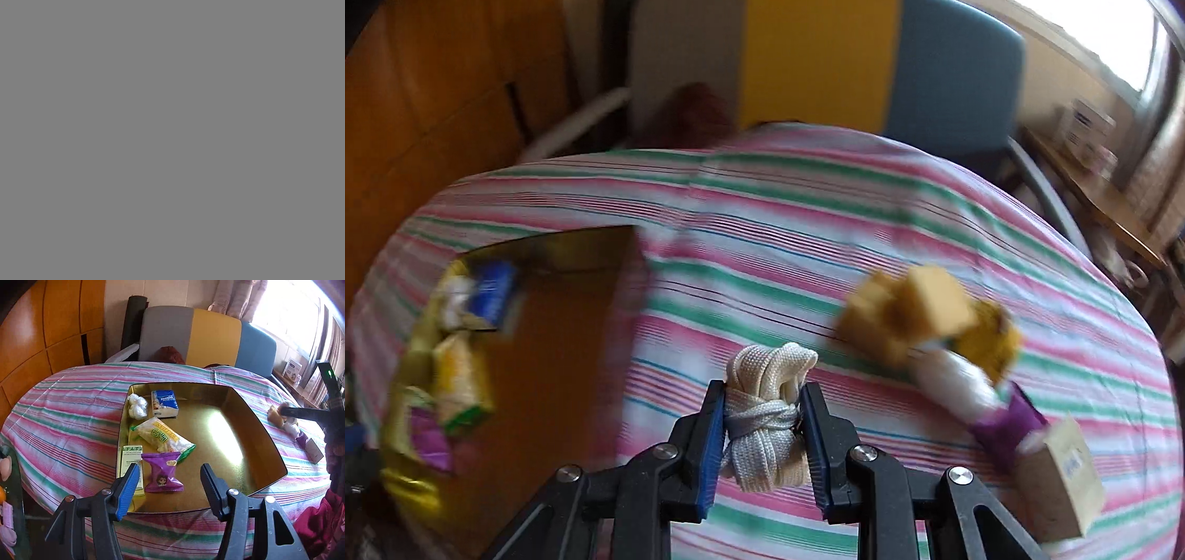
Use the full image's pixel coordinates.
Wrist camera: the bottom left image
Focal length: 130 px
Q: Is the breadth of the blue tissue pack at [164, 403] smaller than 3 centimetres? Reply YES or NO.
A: NO
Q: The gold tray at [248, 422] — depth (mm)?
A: about 276 millimetres
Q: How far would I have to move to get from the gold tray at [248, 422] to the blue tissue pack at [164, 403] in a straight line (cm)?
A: about 20 centimetres
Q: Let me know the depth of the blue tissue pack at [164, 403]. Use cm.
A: about 28 centimetres
